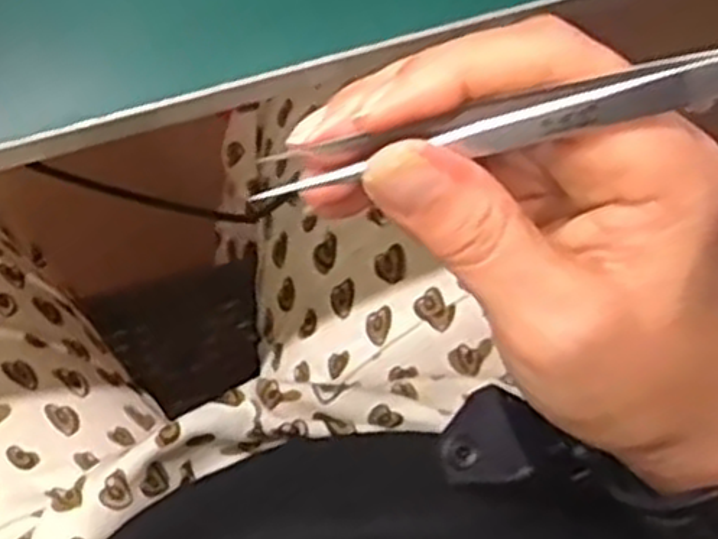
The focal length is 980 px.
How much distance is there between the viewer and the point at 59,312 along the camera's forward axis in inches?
20.58

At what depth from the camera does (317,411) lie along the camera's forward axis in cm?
48.9

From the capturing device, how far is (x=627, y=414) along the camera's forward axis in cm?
25.7

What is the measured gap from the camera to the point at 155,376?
2.010 ft

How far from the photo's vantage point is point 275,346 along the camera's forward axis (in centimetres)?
55.7

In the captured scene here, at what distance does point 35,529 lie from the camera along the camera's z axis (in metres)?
0.43

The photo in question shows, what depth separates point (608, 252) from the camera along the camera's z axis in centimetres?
23.7

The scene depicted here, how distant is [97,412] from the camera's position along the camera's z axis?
1.609 ft

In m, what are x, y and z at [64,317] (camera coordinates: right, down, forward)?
(-0.165, 0.027, 0.523)

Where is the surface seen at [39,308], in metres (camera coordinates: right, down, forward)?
(-0.176, 0.022, 0.511)

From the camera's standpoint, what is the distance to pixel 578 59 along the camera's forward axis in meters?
0.23

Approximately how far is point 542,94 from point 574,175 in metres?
0.02

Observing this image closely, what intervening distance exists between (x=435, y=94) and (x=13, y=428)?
31.7 centimetres

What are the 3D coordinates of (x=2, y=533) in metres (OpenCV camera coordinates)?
(-0.166, 0.123, 0.431)
